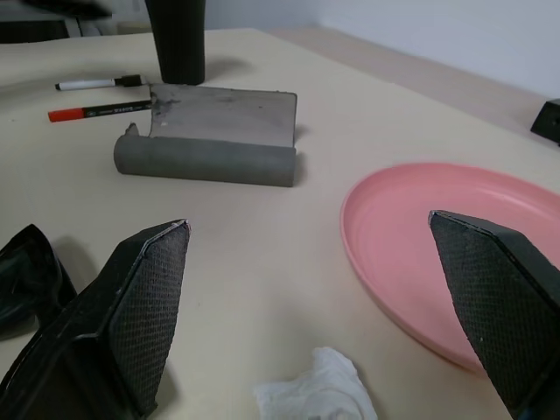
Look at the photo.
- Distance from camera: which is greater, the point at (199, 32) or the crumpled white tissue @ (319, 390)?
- The point at (199, 32), I'd say.
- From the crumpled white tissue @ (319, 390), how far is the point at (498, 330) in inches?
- That's roughly 3.8 inches.
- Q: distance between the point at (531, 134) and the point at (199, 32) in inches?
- 17.7 inches
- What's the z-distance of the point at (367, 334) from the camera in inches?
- I'd estimate 7.4 inches.
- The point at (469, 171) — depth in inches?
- Roughly 11.6 inches.
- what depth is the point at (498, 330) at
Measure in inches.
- 2.8 inches or so.
